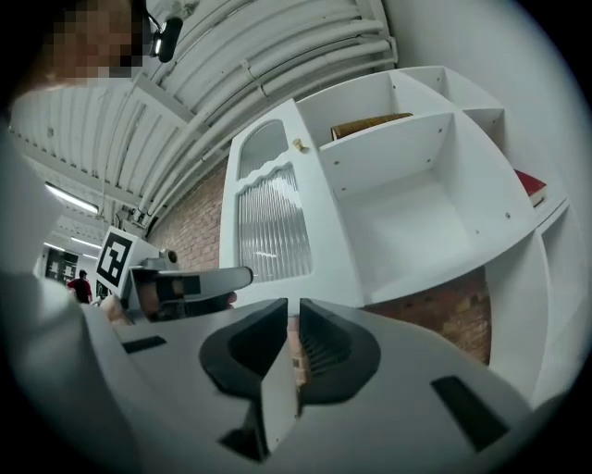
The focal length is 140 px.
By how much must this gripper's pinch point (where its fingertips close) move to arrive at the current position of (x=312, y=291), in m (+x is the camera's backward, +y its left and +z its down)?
(-0.098, -0.034, 0.036)

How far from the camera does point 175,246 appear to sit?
4.076ft

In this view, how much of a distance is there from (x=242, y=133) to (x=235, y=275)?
1.882 feet

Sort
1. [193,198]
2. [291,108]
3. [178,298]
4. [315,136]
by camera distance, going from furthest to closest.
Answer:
[193,198] > [315,136] > [291,108] > [178,298]

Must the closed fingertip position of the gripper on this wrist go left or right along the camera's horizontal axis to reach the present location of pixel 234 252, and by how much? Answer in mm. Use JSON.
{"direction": "left", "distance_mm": 132}

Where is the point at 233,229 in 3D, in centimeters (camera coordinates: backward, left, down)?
(-32.8, 15.0, -0.9)

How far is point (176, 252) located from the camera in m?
1.198

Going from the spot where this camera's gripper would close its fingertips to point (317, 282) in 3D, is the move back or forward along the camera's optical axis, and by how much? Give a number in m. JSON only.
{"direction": "forward", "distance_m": 0.097}

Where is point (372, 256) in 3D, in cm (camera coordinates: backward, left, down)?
(-40.0, -24.2, 7.5)

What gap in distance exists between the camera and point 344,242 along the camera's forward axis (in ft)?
0.661

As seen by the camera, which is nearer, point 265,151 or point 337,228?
point 337,228

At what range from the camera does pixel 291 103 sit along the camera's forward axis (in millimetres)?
383

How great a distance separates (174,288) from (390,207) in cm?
55.0

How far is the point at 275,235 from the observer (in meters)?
0.273

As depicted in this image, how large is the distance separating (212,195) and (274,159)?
1.007 metres

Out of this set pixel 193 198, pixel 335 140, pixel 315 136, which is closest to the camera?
pixel 335 140

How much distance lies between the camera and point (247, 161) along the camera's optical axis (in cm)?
40.4

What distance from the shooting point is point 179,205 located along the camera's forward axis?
1.500 metres

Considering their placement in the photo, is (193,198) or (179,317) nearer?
(179,317)

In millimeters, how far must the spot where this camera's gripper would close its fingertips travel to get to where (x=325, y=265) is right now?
113

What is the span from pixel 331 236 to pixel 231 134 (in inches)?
50.99

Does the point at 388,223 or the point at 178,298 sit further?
the point at 388,223

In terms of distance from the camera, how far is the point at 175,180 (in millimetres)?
1259

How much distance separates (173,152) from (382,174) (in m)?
1.630

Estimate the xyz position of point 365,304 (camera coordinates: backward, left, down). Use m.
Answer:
(-0.176, -0.102, 0.103)

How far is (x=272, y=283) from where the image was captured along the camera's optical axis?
0.790 ft

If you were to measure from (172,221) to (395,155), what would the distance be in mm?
2222
